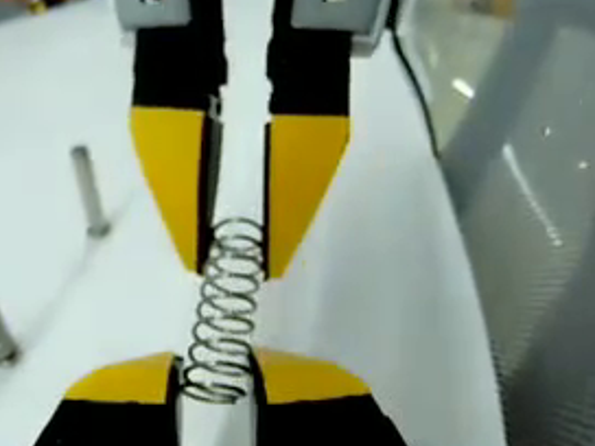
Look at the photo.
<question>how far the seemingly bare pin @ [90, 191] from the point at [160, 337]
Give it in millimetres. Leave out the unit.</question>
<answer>100</answer>
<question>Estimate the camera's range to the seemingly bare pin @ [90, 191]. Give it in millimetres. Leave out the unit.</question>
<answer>246</answer>
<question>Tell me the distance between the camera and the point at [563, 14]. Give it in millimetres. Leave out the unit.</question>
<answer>249</answer>
